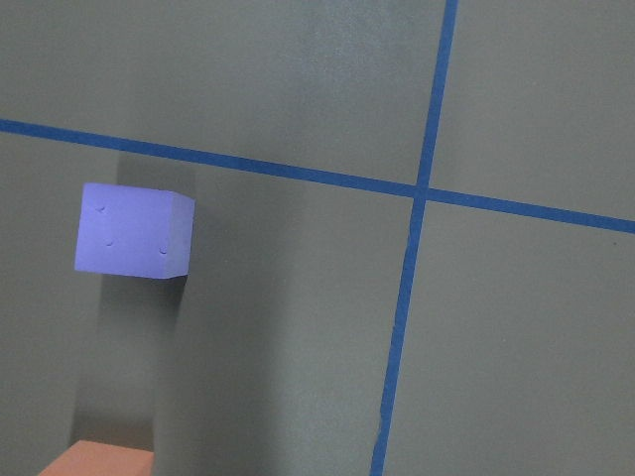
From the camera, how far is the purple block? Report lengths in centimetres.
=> 30.9 cm.
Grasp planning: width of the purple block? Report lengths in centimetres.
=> 7.9 cm.
